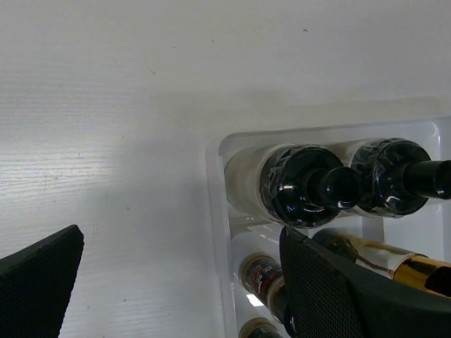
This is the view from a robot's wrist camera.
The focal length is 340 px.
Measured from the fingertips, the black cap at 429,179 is 16.8 centimetres away.
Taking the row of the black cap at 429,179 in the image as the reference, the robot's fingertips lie below it.
